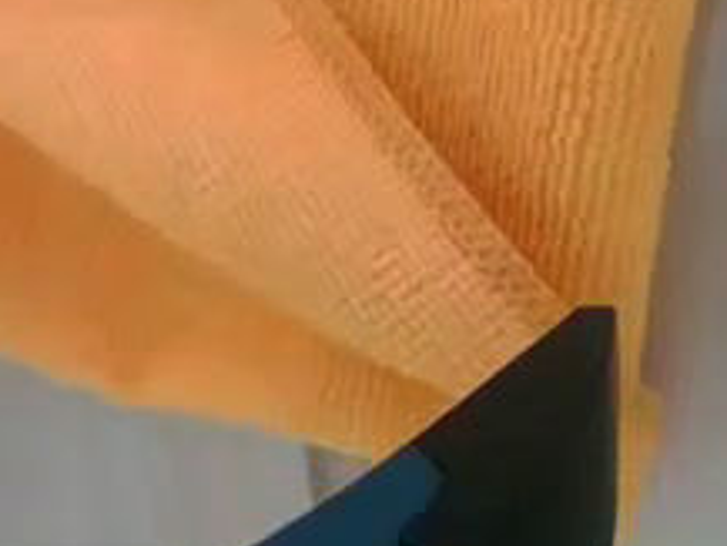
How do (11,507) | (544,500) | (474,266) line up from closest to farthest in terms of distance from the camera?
(544,500)
(474,266)
(11,507)

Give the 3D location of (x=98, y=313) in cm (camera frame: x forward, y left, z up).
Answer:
(17.4, 3.7, -0.5)

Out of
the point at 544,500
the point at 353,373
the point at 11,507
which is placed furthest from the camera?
the point at 11,507

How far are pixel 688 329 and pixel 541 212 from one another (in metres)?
0.027

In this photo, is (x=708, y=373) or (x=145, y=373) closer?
(x=708, y=373)

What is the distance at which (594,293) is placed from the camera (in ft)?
0.484

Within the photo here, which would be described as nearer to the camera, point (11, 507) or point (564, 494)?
point (564, 494)

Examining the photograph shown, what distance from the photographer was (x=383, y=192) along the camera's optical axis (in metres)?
0.139

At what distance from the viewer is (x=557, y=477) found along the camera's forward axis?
7.4 cm

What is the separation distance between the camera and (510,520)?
0.213ft

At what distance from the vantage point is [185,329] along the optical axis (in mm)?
170

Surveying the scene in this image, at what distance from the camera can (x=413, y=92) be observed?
15.1 cm

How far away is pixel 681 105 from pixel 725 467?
0.172 ft

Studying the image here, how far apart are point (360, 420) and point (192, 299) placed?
0.030 metres

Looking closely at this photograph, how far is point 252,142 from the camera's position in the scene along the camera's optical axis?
143mm

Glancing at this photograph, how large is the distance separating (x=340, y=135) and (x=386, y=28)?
21 millimetres

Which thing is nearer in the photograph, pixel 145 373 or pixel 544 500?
pixel 544 500

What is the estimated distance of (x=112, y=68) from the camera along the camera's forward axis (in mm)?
149

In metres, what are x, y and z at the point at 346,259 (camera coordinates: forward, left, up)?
(0.142, 0.002, 0.002)

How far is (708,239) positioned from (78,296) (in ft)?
0.302

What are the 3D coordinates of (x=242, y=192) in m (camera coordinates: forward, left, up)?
(0.144, 0.014, 0.010)

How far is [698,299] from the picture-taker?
148mm
